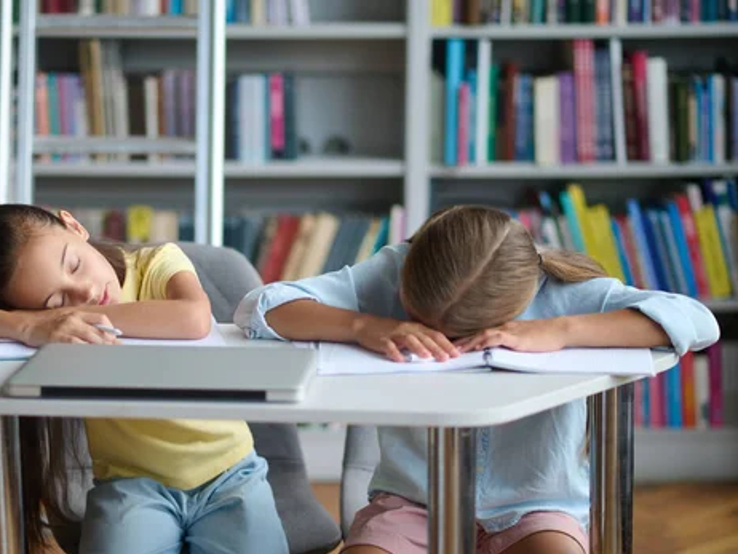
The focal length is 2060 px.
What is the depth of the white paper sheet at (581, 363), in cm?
293.5
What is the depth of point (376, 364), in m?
2.937
